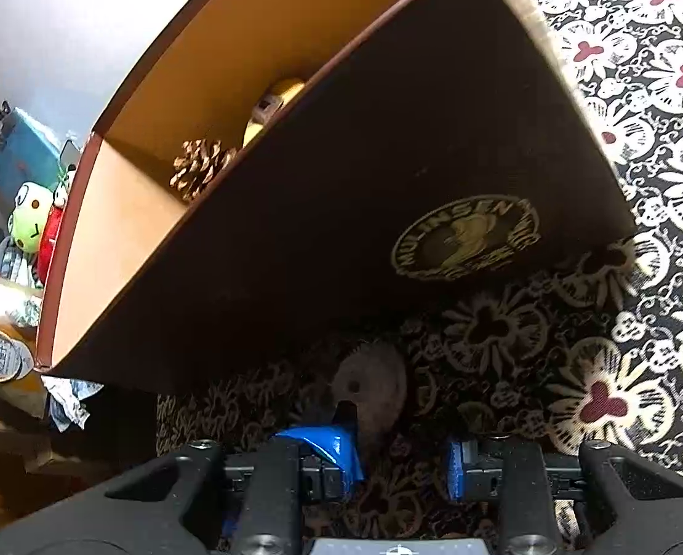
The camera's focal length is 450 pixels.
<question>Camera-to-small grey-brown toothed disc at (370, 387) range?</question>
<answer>7.5 inches</answer>
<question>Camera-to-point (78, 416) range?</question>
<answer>24.9 inches</answer>
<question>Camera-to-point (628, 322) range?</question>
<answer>5.0 inches</answer>
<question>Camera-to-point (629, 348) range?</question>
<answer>4.9 inches</answer>
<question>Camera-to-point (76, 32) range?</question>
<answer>23.5 inches</answer>
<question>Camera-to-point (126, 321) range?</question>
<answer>5.7 inches</answer>
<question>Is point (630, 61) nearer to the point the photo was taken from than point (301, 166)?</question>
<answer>nope</answer>
